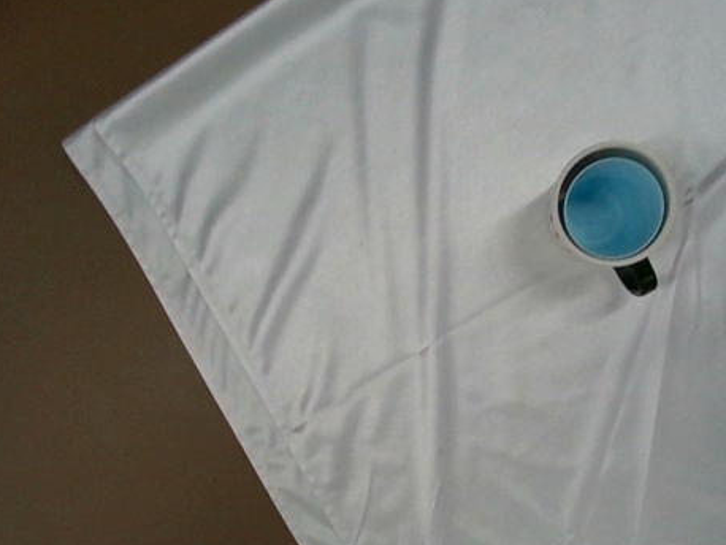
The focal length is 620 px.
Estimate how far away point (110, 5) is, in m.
0.566
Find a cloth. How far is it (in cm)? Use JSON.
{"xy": [462, 414], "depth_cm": 58.9}
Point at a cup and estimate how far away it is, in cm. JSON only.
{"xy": [614, 195], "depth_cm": 52.4}
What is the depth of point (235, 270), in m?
0.589
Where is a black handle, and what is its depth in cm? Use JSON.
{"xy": [638, 276], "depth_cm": 51.1}
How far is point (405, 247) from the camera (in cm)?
57.3
